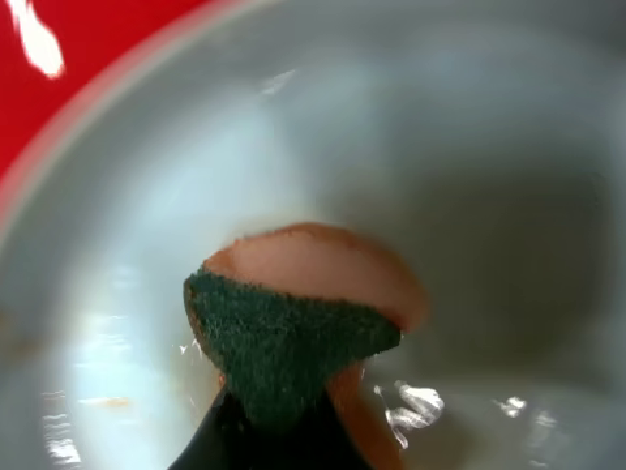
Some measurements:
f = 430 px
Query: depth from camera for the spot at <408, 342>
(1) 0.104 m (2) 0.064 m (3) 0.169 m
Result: (1)
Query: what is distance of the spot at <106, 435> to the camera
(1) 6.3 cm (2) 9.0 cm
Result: (2)
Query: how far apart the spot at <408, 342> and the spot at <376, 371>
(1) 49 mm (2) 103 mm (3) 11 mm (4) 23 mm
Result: (3)
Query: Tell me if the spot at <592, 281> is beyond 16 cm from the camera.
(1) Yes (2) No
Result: (2)
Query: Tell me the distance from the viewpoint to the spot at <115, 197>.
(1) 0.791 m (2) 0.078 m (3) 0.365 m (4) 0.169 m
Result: (2)
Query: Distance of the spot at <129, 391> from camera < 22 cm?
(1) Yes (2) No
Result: (1)
